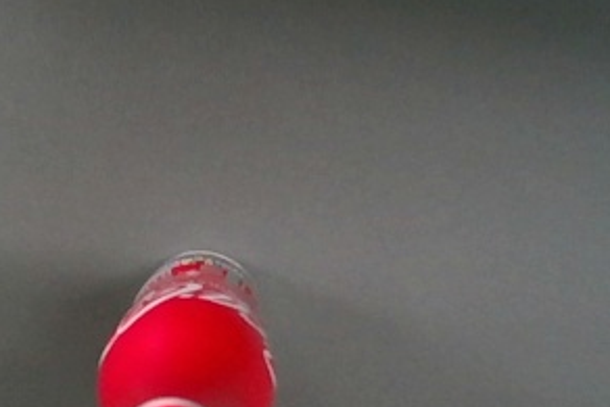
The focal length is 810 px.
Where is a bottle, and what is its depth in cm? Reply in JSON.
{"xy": [186, 385], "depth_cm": 19.0}
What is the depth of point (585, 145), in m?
0.329
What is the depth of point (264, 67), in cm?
32.6
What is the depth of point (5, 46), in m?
0.326
